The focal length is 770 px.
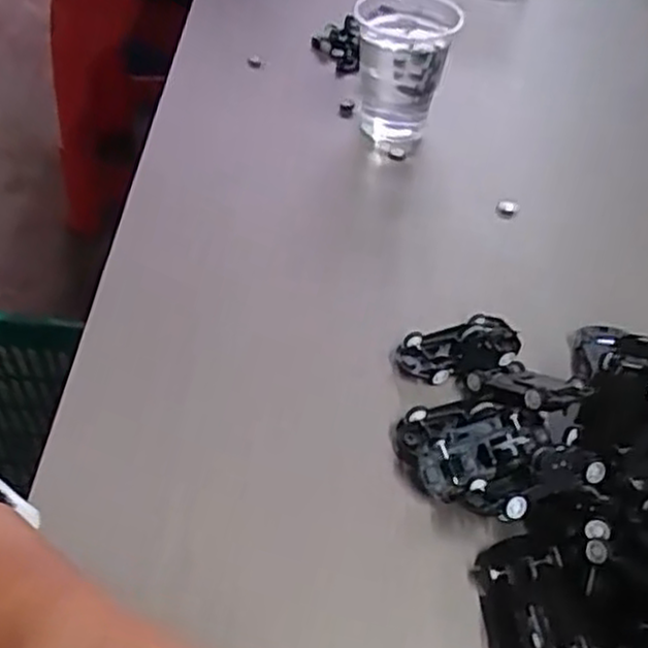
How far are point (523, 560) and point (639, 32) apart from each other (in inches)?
21.64

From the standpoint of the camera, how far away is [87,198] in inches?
61.11

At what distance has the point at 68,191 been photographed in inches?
62.38

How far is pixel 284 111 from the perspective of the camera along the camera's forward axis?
59.4 cm

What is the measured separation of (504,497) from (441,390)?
87 mm

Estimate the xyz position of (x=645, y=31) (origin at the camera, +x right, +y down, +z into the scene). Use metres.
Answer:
(0.267, -0.237, 0.693)

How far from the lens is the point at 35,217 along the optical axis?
1632mm

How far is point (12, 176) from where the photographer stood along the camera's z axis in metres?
1.691

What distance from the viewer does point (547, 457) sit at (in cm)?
31.5

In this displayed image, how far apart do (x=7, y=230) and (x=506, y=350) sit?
4.757 ft

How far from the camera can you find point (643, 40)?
2.247 feet

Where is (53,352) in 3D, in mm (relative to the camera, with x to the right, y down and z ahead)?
(-311, 36, 883)

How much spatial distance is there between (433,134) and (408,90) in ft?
0.113

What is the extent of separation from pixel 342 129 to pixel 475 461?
301 millimetres

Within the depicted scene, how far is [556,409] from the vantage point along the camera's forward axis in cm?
34.5

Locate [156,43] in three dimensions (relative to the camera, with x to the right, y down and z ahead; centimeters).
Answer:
(-28.4, -46.1, 138.9)

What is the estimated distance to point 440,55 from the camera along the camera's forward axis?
52.4cm
